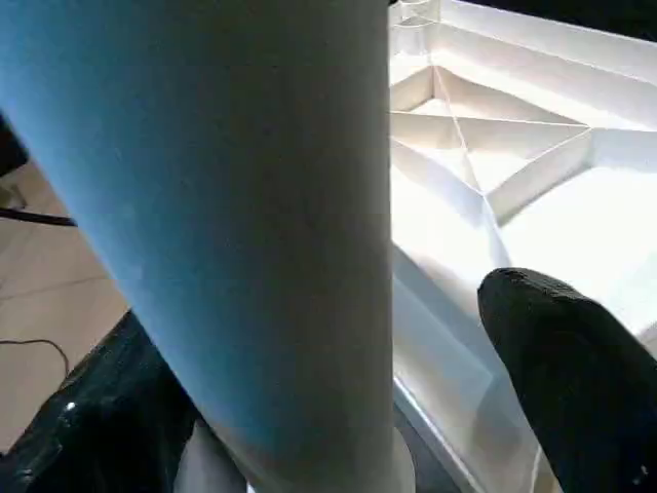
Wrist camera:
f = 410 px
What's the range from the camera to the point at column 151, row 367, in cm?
6.2 cm.
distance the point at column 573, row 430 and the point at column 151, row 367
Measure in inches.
2.7 in.
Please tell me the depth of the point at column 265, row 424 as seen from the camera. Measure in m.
0.067 m.
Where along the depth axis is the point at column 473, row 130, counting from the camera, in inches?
14.6 in.
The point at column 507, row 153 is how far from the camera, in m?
0.362 m.
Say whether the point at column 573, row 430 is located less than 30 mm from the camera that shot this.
No.
